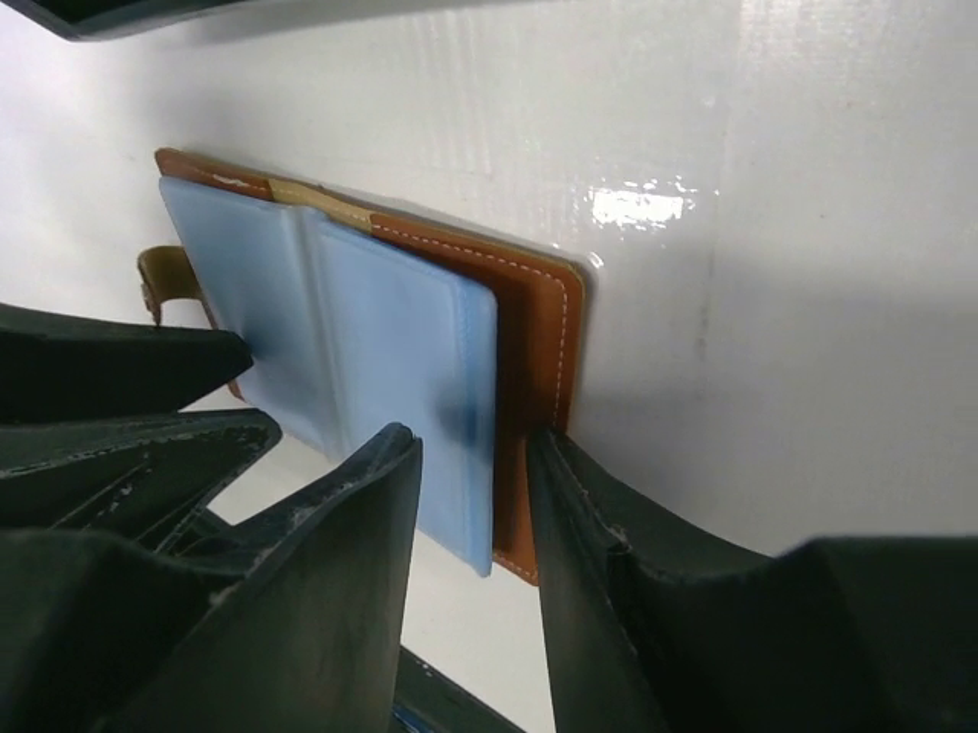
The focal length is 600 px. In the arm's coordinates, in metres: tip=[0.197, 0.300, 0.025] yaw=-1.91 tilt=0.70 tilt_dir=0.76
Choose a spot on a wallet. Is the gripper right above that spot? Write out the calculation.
Wallet: pixel (369, 336)
Going straight down, the gripper lands at: (481, 431)
Error right in the image ≈ -0.042 m
Error up in the image ≈ 0.011 m
Image right, in the arm's axes = (cos(yaw), sin(yaw)) = (cos(-1.91), sin(-1.91)) = (-0.333, -0.943)
Image up, in the arm's axes = (-sin(yaw), cos(yaw)) = (0.943, -0.333)
Move = error right × image right + error up × image up = -0.042 × (-0.333, -0.943) + 0.011 × (0.943, -0.333) = (0.024, 0.036) m
New position = tip + move = (0.197, 0.300) + (0.024, 0.036) = (0.221, 0.336) m
Length of the move = √(0.024² + 0.036²) = 0.043 m
Lined up (within 0.02 m)? 0.043 ≥ 0.02, so no
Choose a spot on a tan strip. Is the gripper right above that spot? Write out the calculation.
Tan strip: pixel (286, 191)
Going straight down, the gripper lands at: (481, 431)
Error right in the image ≈ -0.076 m
Error up in the image ≈ 0.044 m
Image right, in the arm's axes = (cos(yaw), sin(yaw)) = (cos(-1.91), sin(-1.91)) = (-0.333, -0.943)
Image up, in the arm's axes = (-sin(yaw), cos(yaw)) = (0.943, -0.333)
Move = error right × image right + error up × image up = -0.076 × (-0.333, -0.943) + 0.044 × (0.943, -0.333) = (0.067, 0.057) m
New position = tip + move = (0.197, 0.300) + (0.067, 0.057) = (0.264, 0.357) m
Length of the move = √(0.067² + 0.057²) = 0.088 m
Lined up (within 0.02 m)? 0.088 ≥ 0.02, so no
